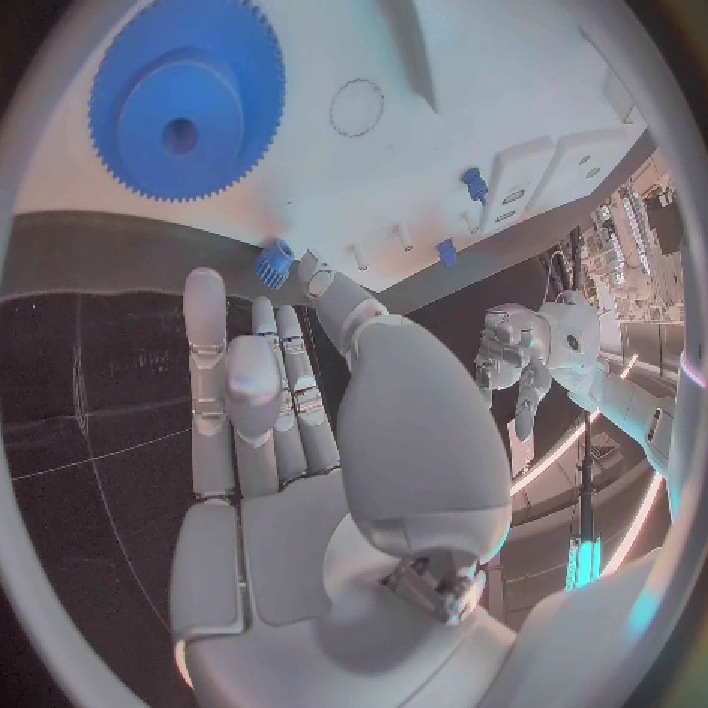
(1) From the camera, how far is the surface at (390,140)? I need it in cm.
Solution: 7.9 cm
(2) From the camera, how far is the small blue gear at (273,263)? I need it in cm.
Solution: 11.7 cm
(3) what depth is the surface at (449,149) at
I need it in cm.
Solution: 9.0 cm
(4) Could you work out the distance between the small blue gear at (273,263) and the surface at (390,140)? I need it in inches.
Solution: 3.5 in
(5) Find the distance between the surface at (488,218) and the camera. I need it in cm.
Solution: 16.7 cm
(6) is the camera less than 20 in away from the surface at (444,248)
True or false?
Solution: True
